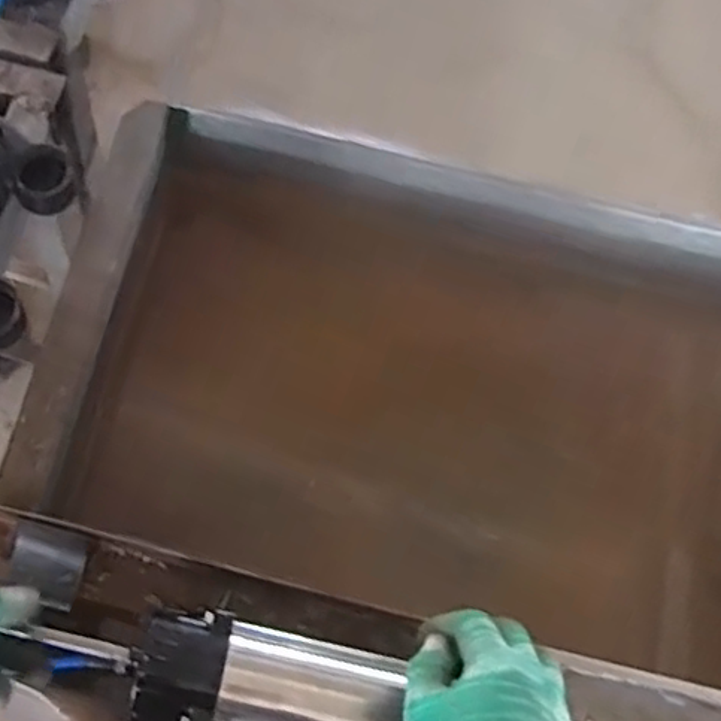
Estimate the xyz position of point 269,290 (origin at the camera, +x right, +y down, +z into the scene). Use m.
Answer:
(-0.094, -0.068, 0.862)

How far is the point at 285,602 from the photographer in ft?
2.16

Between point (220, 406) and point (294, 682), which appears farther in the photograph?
point (220, 406)

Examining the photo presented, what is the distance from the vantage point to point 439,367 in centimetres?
85.4

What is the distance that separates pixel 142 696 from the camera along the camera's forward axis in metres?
0.54

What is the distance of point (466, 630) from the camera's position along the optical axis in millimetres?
518

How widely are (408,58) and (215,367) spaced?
115.3 cm

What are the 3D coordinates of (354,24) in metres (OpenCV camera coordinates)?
(-0.027, -0.657, 1.820)

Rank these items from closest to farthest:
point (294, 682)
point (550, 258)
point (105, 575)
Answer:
1. point (294, 682)
2. point (105, 575)
3. point (550, 258)

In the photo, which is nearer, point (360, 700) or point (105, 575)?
point (360, 700)

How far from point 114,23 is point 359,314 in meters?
1.12

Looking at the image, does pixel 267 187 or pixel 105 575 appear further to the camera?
pixel 267 187

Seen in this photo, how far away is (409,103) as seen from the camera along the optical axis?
182.3 centimetres

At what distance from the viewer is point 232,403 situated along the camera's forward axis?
859mm

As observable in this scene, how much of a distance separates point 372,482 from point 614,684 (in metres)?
0.28

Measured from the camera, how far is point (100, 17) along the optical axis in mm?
1633

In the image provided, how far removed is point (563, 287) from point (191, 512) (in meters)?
0.41

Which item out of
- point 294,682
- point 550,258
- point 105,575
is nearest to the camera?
point 294,682

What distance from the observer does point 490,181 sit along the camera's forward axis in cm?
84.4

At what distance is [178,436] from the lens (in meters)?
0.86

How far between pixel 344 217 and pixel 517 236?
16.0 cm

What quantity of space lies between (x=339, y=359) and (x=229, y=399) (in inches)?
4.64

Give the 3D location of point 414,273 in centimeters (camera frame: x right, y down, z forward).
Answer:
(4.6, -7.8, 84.9)
